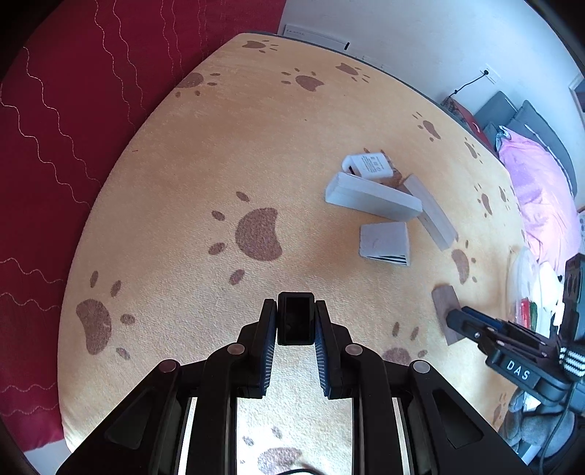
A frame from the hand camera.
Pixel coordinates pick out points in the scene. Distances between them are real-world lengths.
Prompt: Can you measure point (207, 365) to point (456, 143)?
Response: 48.6cm

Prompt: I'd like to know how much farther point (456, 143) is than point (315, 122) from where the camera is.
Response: 8.9cm

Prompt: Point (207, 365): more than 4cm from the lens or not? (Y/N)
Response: Y

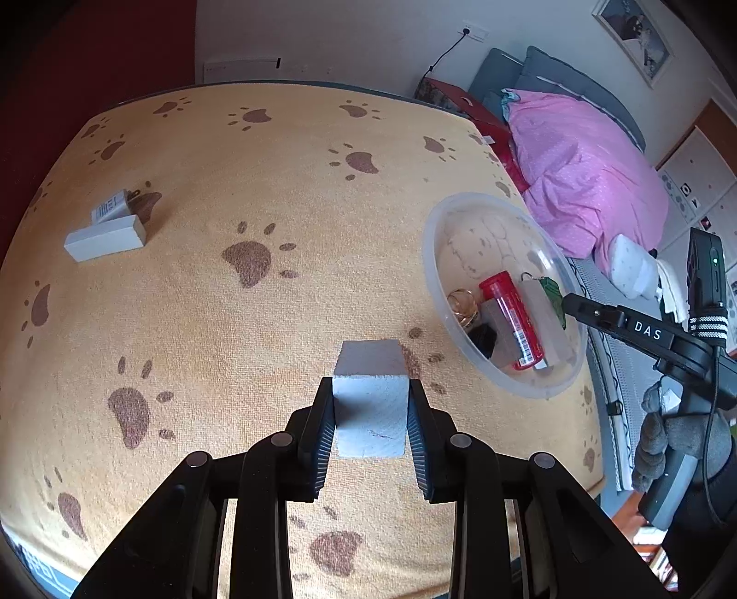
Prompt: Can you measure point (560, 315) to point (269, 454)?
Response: 32.0cm

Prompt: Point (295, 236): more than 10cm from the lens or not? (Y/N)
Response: Y

